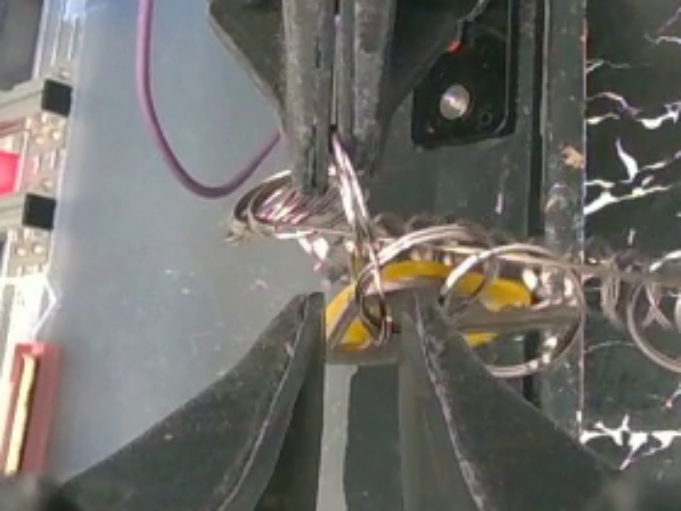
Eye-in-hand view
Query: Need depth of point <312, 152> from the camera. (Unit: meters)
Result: 0.146 m.
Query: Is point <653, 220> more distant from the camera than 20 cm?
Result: Yes.
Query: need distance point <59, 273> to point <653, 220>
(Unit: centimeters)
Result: 55.3 cm.
